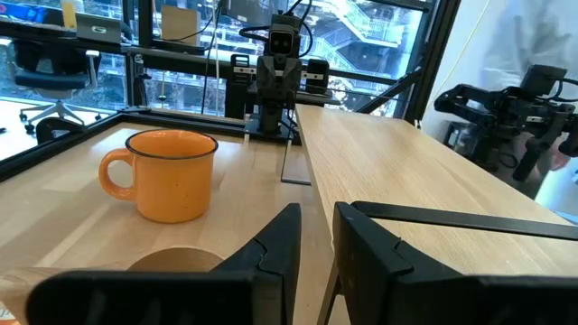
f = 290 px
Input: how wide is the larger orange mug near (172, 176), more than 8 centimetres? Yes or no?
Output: Yes.
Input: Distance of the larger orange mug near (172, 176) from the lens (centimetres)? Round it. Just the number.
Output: 35
